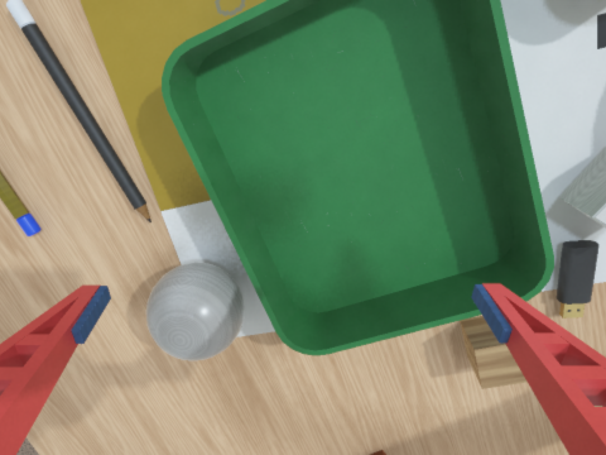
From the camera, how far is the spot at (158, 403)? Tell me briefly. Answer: 13.1 inches.
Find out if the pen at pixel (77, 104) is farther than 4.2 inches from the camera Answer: yes
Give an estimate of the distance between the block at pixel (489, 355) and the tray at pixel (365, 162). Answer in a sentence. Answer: It's about 5.5 inches.
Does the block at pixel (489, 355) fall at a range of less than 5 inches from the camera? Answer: no
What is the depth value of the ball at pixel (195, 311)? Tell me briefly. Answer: 8.9 inches, roughly.
